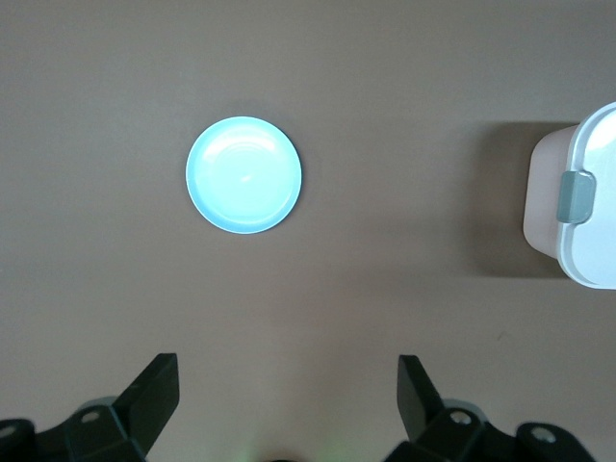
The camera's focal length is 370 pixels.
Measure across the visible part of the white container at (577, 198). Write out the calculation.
Real span ≈ 20.4 cm
Edges: (569, 127), (569, 276)
Span in pixels = 276 - 127 = 149 px
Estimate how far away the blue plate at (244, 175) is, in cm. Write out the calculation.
Real span ≈ 18.5 cm
Edges: (244, 116), (244, 233)
Span in pixels = 233 - 116 = 117 px
Depth = focal length * real span / span in pixels = 370 * 18.5 / 117 = 58.5 cm
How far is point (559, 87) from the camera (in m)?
0.586
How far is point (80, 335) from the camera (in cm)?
66.0
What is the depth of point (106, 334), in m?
0.660
